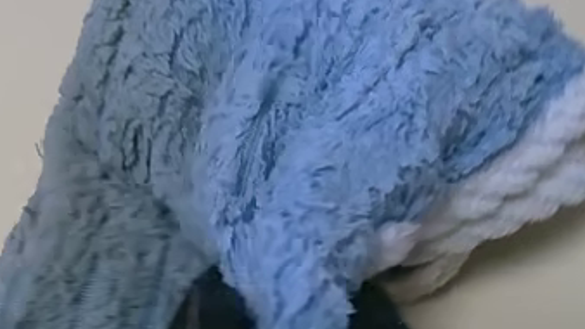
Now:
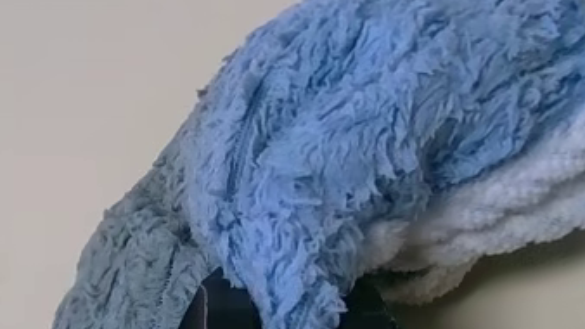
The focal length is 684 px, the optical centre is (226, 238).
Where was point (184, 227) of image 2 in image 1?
moved
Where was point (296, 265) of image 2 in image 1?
moved
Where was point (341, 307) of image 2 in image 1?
on the gripper
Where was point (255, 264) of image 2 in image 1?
moved
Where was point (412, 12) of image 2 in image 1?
moved
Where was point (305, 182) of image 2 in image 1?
moved
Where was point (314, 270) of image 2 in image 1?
moved
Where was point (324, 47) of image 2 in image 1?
moved
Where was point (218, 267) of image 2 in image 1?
moved
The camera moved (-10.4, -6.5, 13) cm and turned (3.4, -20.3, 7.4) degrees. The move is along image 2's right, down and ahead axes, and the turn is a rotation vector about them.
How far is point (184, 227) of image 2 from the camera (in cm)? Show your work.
In image 1: it moved, so can't triangulate
Depth by eye: about 12.2 cm
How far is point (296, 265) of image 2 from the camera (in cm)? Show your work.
In image 1: it moved, so can't triangulate
Depth by eye: about 9.9 cm
